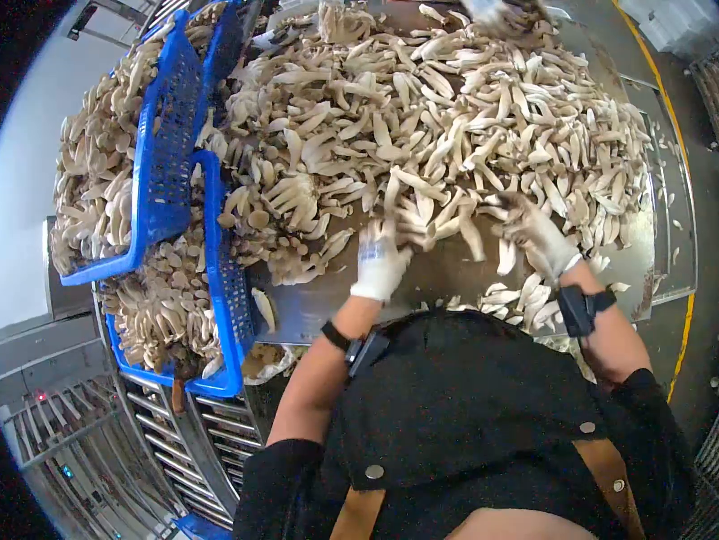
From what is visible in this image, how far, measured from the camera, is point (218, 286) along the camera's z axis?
433 mm

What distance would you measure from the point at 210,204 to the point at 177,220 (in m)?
0.072

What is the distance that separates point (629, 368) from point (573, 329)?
12.0 centimetres

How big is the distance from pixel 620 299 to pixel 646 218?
0.220m

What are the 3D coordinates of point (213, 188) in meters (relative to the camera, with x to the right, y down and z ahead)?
(-0.267, -0.145, 0.435)

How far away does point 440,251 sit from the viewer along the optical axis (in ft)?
1.711

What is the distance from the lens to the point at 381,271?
432 mm

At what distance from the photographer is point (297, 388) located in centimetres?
32.5

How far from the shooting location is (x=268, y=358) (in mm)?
1217

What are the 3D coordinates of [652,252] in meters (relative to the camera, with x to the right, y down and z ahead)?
(0.704, -0.052, 0.381)

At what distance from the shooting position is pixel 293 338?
614 mm

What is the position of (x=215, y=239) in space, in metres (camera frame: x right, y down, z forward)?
(-0.254, -0.053, 0.437)

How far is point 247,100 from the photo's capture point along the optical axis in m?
0.455

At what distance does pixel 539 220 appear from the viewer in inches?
13.17

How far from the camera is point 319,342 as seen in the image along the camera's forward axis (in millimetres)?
384

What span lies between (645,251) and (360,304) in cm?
67.8
